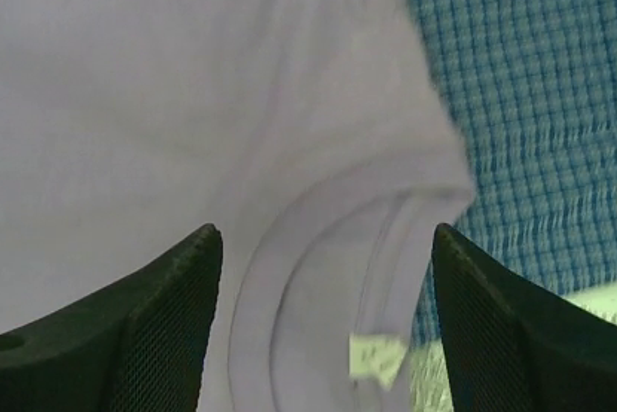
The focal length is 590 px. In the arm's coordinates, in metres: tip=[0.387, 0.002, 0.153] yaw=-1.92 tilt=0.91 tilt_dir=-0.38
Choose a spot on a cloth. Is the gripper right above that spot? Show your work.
Cloth: pixel (173, 48)
Where the gripper would land: (319, 213)
Offset right in the image ≈ -0.071 m
Offset up in the image ≈ 0.080 m
Image right, in the arm's axes = (cos(yaw), sin(yaw)) = (cos(-1.92), sin(-1.92)) = (-0.342, -0.940)
Image up, in the arm's axes = (-sin(yaw), cos(yaw)) = (0.940, -0.342)
Move = offset right * image right + offset up * image up = -0.071 * (-0.342, -0.940) + 0.080 * (0.940, -0.342) = (0.099, 0.039) m
Target = tip + move = (0.387, 0.002) + (0.099, 0.039) = (0.486, 0.041) m
Length of the move = sqrt(0.099^2 + 0.039^2) = 0.106 m
Lined up (within 0.02 m)? 0.106 >= 0.02, so no
